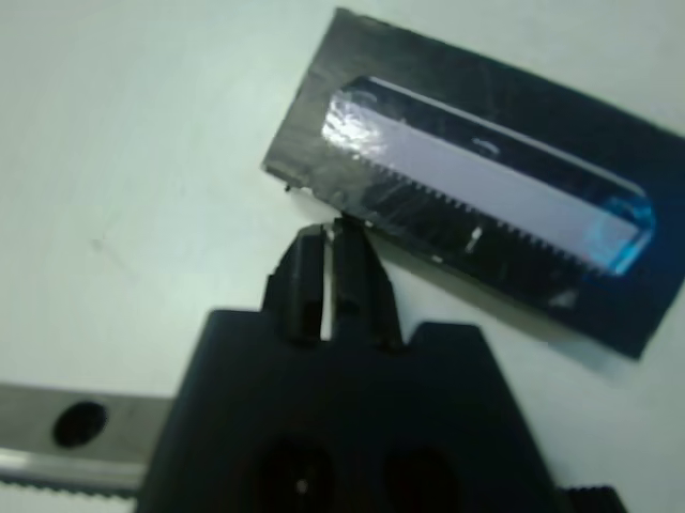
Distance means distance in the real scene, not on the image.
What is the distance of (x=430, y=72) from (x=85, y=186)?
15.6cm

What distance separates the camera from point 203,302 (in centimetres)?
13.4

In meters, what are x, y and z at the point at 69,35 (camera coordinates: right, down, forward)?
(-0.126, -0.110, 0.151)

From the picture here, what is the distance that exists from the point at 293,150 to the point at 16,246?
0.528 feet

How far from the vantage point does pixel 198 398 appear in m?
0.044

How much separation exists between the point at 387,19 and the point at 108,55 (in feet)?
0.420

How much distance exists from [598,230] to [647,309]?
0.91 inches

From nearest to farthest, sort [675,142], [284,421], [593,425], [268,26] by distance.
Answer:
[284,421], [675,142], [593,425], [268,26]

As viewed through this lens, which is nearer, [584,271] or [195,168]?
[584,271]

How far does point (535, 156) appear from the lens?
87 mm

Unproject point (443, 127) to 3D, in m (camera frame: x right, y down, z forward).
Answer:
(0.035, -0.039, 0.093)

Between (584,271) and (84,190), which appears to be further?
(84,190)

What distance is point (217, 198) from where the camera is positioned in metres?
0.133

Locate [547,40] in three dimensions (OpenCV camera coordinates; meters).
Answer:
(0.075, -0.073, 0.104)

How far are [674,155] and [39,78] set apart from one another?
25.7cm

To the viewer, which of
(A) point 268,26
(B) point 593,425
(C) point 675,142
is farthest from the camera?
(A) point 268,26

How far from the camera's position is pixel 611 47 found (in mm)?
99

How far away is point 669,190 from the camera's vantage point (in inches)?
3.07

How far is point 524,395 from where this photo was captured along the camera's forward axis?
0.344ft

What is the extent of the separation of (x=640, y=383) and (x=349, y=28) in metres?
0.147

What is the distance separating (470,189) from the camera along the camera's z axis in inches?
3.56

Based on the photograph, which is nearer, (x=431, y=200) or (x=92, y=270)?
(x=431, y=200)

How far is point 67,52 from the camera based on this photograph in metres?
0.152
